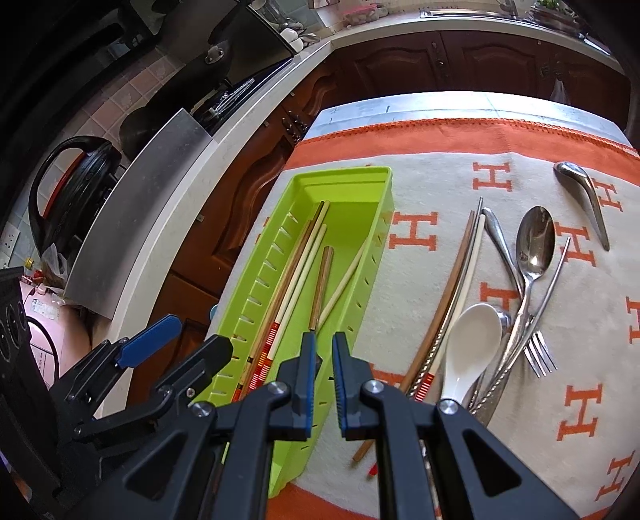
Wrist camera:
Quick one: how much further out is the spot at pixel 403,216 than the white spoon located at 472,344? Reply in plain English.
Around 3.5 inches, I think.
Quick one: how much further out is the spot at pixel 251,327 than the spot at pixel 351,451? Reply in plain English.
Around 3.2 inches, I think.
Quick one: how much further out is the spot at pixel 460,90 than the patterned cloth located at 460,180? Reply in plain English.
Around 11.8 inches, I think.
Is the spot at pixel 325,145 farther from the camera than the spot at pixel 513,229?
Yes
